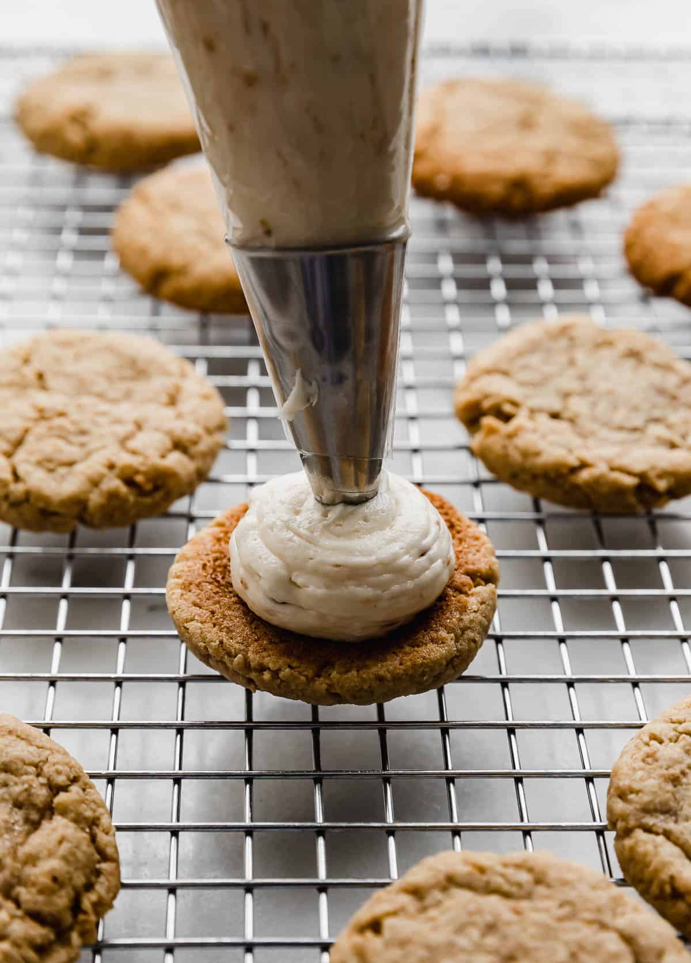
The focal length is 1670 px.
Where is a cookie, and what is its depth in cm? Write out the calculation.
Pixel: (330, 660)
Endpoints: (174, 622), (486, 630)
Size in the image = √((486 − 174)² + (630 − 622)²) = 312 px
True size ≈ 6.3 cm
Distance from the camera = focal length × true size / size in the image = 1670 × 6.3 / 312 = 33.7 cm
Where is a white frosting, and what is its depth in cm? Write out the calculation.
Pixel: (340, 558)
Endpoints: (230, 558), (454, 558)
Size in the image = 454 − 230 = 224 px
True size ≈ 4.5 cm
Distance from the camera = focal length × true size / size in the image = 1670 × 4.5 / 224 = 33.5 cm
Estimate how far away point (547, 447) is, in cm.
39.1
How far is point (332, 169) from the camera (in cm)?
27.3
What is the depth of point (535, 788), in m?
0.344
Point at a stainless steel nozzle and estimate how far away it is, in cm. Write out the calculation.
Pixel: (331, 355)
Endpoints: (316, 250), (350, 501)
Size in the image = √((350 − 316)² + (501 − 250)²) = 253 px
True size ≈ 4.5 cm
Distance from the camera = focal length × true size / size in the image = 1670 × 4.5 / 253 = 29.7 cm
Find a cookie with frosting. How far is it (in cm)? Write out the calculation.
Pixel: (354, 603)
Endpoints: (166, 597), (496, 591)
Size in the image = √((496 − 166)² + (597 − 591)²) = 330 px
True size ≈ 6.6 cm
Distance from the camera = focal length × true size / size in the image = 1670 × 6.6 / 330 = 33.4 cm
